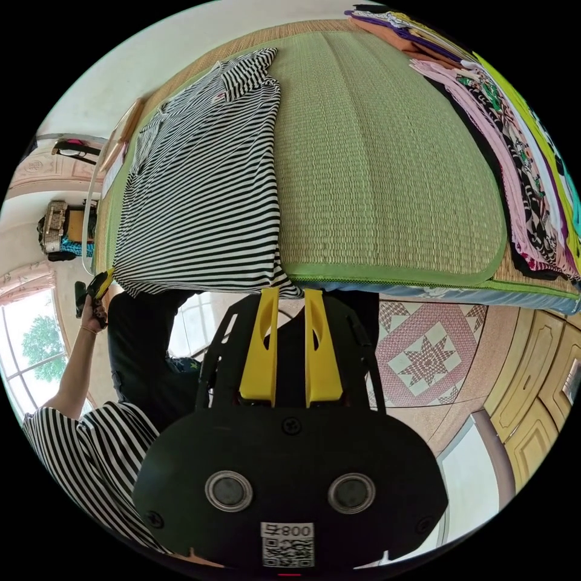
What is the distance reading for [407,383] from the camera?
0.764m

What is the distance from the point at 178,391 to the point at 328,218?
398mm

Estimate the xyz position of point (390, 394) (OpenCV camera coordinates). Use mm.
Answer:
(577, 594, 807)

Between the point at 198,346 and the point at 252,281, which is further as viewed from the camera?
the point at 198,346

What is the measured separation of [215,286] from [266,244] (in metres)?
0.116

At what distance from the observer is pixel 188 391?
26.2 centimetres

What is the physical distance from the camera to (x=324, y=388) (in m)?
0.062

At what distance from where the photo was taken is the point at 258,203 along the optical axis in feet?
0.694

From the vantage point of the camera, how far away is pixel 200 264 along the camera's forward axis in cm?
25.5

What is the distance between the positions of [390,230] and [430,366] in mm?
963

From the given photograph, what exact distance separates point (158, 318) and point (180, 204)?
39.2 centimetres

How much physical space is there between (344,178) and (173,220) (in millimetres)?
322

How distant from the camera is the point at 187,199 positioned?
261 millimetres

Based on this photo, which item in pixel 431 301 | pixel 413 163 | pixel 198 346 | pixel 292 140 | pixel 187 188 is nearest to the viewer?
pixel 413 163

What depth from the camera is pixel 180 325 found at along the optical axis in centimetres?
129.8

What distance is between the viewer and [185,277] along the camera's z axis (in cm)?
27.2

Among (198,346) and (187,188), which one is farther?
(198,346)

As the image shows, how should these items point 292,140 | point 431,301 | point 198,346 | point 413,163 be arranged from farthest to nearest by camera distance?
point 198,346 → point 431,301 → point 292,140 → point 413,163

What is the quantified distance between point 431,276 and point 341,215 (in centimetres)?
13.3

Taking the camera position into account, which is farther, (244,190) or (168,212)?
(168,212)

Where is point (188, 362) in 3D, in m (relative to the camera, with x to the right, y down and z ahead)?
(-0.291, 0.191, 0.401)

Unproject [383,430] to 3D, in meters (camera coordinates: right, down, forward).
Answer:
(0.031, 0.046, 0.041)

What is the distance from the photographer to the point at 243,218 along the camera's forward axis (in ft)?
0.729
